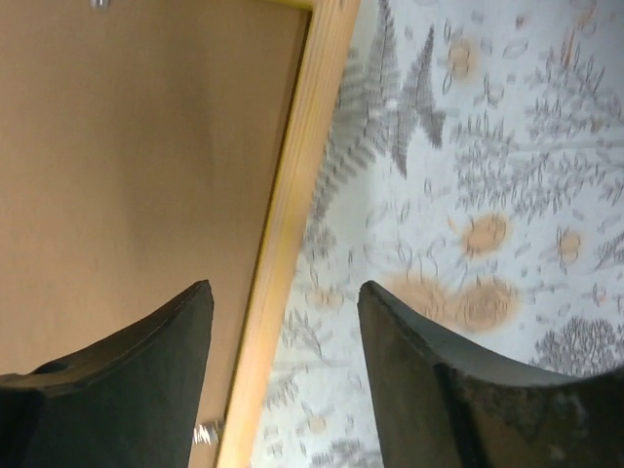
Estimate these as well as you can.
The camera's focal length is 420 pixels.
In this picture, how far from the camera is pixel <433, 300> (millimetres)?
about 215 millimetres
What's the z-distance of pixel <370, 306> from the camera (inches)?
about 5.1 inches
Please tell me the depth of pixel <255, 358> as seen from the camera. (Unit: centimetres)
about 19.8 centimetres
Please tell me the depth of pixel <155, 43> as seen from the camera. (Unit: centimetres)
about 16.0 centimetres
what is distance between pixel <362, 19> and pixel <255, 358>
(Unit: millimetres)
about 155 millimetres
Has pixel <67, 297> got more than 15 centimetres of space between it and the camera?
yes
